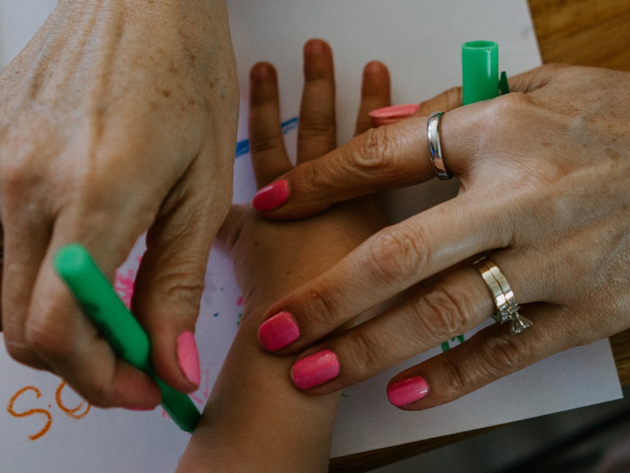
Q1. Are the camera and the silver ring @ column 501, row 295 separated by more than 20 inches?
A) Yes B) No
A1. B)

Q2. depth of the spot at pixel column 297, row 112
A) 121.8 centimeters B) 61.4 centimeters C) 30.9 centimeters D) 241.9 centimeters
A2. C)

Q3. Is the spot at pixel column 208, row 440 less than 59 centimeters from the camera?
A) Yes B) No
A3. A)

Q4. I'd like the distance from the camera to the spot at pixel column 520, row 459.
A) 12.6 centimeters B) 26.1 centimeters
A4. B)

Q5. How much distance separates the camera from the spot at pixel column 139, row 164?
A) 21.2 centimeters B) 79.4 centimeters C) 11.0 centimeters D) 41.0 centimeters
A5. A)

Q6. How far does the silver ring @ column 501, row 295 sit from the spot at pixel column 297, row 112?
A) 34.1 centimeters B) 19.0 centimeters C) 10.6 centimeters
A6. C)

